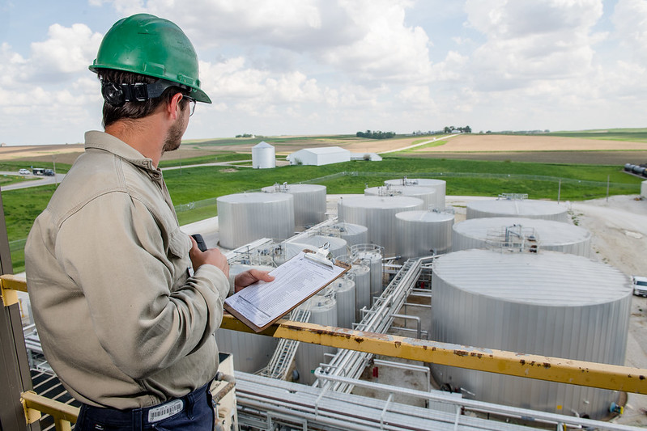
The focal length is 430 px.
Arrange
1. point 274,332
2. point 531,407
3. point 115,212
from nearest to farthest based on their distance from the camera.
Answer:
point 115,212
point 274,332
point 531,407

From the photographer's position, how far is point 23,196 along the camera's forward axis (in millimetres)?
43594

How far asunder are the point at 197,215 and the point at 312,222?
47.5 ft

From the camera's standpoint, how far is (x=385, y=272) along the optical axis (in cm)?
2594

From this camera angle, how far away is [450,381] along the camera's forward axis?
47.9 feet

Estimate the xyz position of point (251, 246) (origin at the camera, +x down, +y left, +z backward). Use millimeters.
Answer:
(1765, 4135, -24938)

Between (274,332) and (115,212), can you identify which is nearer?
(115,212)

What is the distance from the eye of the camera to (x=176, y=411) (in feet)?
8.40

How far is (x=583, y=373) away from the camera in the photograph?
9.39 ft

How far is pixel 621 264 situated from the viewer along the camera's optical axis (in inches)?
1223

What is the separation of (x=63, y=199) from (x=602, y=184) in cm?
7735

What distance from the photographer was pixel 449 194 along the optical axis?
65.4 meters

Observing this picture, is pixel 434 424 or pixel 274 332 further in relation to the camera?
pixel 434 424

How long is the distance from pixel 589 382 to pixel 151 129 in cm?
321

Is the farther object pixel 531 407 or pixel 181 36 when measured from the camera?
pixel 531 407

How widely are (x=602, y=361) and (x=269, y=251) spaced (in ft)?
46.8

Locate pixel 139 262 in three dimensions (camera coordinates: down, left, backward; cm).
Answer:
(21, 82, -195)

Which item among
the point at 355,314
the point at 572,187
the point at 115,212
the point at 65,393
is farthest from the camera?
the point at 572,187

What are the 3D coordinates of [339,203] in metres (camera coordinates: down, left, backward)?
(-0.92, -1.23, -33.00)

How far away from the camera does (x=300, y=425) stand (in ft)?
30.4

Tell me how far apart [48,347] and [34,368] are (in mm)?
9428

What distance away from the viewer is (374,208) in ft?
100

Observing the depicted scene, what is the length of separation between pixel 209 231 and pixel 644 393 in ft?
131
